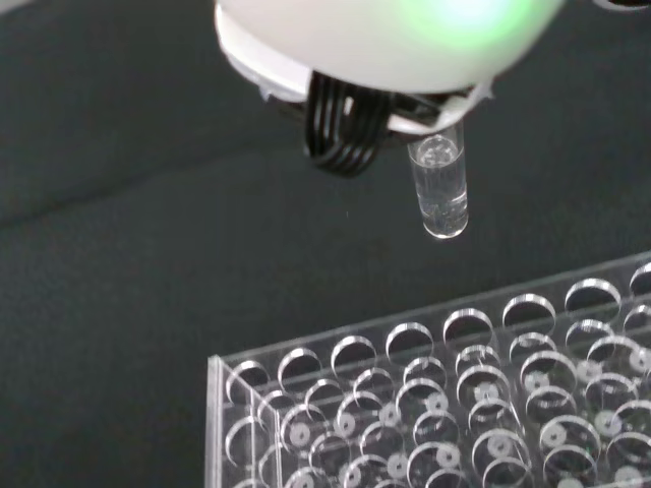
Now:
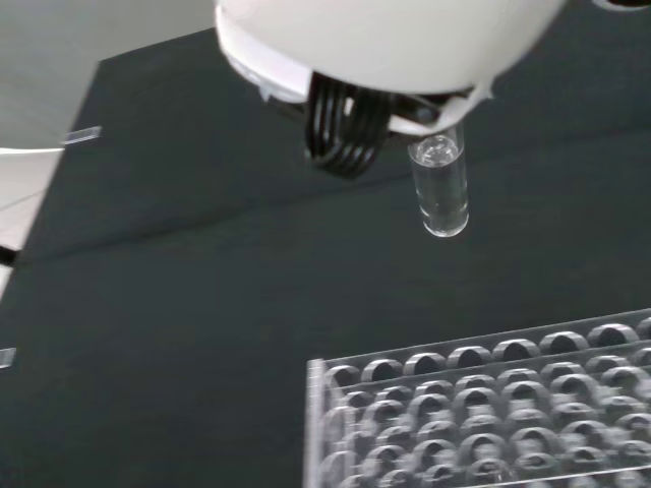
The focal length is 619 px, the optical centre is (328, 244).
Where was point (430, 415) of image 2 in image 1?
[367, 416]
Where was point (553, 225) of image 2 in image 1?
[510, 164]
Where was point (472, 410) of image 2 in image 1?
[422, 406]
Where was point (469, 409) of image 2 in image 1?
[419, 405]
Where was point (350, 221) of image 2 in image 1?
[267, 179]
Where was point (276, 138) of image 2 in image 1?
[180, 88]
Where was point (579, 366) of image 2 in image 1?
[548, 338]
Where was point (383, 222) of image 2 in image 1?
[307, 177]
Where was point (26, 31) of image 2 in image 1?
out of view
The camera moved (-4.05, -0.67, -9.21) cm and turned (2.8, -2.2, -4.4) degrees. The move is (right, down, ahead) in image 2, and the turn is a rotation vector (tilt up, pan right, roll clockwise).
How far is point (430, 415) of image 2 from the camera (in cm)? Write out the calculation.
Same point in image 1: (367, 416)
Lens distortion: small
Without the rotation = (367, 416) rotated by (-2.8, 2.2, 4.4) degrees = (377, 453)
Disparity in x = 377 - 430 = -53 px
Pixels from centre = 377 - 328 = 49 px
Depth = (focal length * move right - pixels from centre * move ahead) / disparity = (619 * (-4.05) - 49 * (-9.21)) / (-53) = (-2506.95 - (-451.29)) / (-53) = -2055.66 / (-53) = 38.8 cm
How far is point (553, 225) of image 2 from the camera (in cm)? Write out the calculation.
Same point in image 1: (510, 164)
Lens distortion: small
Without the rotation = (510, 164) rotated by (-2.8, 2.2, 4.4) degrees = (540, 209)
Disparity in y = 209 - 225 = -16 px
Pixels from centre = 209 - 244 = -35 px
Depth = (focal length * move down - pixels from centre * move ahead) / disparity = (619 * (-0.67) - (-35) * (-9.21)) / (-16) = (-414.73 - 322.35) / (-16) = -737.08 / (-16) = 46.1 cm
